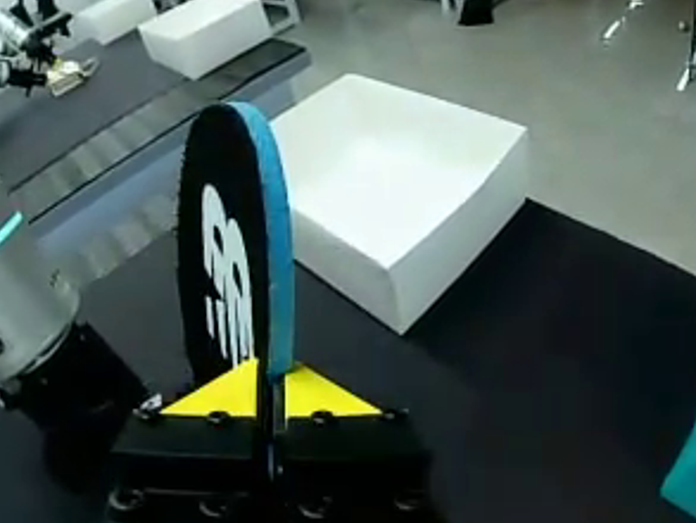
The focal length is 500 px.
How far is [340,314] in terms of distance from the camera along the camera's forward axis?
693mm

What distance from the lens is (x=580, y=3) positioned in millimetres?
2925

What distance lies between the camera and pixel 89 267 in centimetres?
86.8

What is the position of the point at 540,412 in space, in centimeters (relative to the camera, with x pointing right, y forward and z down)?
(22.7, 53.8, 18.1)

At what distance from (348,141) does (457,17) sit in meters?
2.702

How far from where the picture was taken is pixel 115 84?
1.502 m

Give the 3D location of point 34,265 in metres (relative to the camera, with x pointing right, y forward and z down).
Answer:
(-0.197, 0.273, 0.009)

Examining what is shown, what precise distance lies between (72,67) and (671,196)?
244.6cm

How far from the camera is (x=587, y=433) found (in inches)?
19.84

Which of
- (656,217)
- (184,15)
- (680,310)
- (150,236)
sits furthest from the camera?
(656,217)

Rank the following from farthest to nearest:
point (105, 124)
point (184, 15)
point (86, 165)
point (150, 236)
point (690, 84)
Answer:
point (690, 84) → point (184, 15) → point (105, 124) → point (86, 165) → point (150, 236)

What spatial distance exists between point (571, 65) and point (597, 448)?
2.521 metres

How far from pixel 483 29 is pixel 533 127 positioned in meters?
1.132

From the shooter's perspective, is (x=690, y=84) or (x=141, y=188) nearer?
(x=141, y=188)

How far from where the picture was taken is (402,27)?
3130mm

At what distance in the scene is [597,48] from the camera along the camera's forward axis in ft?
8.189

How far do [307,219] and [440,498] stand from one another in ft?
1.237

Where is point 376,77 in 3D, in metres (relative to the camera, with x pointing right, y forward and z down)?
(0.182, 2.726, -1.044)

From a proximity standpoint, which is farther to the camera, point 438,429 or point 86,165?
point 86,165

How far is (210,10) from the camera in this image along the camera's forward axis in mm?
1401

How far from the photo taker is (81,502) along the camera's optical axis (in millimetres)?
542

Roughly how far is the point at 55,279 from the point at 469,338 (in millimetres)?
491

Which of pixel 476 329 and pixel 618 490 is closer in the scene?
pixel 618 490
